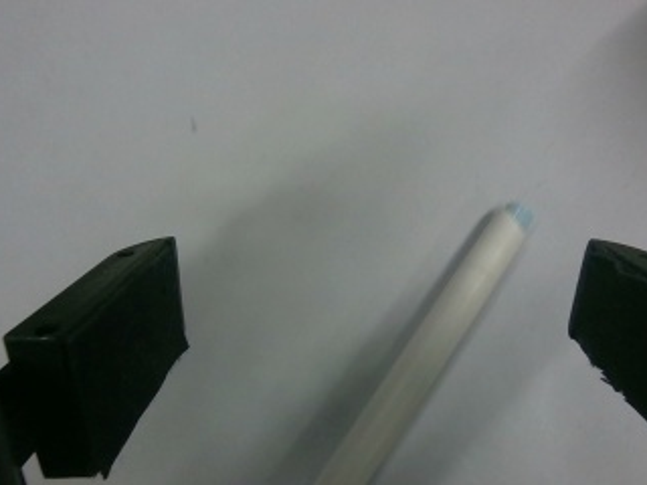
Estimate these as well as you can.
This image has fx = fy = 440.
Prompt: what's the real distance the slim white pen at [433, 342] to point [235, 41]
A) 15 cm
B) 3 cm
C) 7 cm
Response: A) 15 cm

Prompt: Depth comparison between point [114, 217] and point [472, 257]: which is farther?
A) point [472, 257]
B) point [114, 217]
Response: B) point [114, 217]

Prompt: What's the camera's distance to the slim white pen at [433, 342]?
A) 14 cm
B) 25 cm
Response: A) 14 cm

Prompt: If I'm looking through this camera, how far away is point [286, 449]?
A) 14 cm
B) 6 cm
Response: A) 14 cm

